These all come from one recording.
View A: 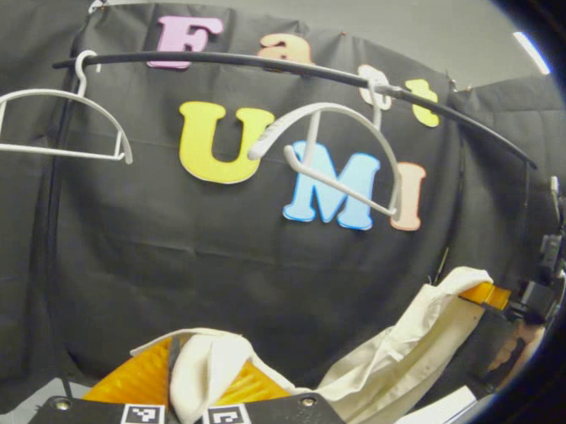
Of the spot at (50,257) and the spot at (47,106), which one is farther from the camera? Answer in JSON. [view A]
{"value": "spot at (47,106)"}
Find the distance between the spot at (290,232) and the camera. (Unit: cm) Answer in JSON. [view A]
{"value_cm": 95.7}
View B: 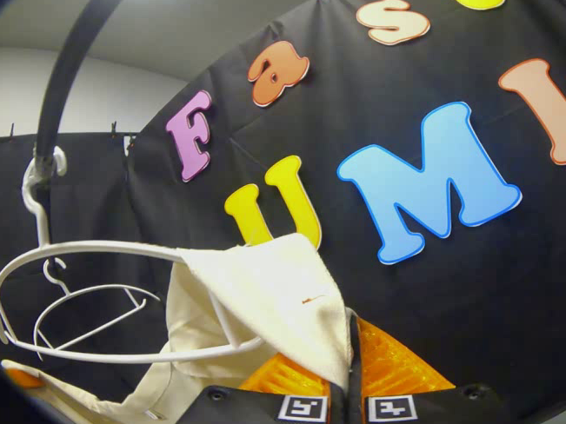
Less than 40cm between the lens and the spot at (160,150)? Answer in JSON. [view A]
{"value": false}
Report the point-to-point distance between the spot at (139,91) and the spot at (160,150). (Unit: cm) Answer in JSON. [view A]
{"value_cm": 30.8}
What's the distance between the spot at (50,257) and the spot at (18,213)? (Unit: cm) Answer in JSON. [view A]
{"value_cm": 55.3}
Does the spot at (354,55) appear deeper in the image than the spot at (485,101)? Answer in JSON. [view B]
{"value": true}
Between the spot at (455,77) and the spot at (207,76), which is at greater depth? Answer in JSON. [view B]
{"value": "spot at (207,76)"}
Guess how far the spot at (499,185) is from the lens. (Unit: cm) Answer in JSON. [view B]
{"value_cm": 43.4}
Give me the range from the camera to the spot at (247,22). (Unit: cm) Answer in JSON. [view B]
{"value_cm": 175.2}
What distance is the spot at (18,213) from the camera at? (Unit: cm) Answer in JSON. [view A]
{"value_cm": 60.2}
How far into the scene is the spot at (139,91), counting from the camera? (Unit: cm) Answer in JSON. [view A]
{"value_cm": 83.2}
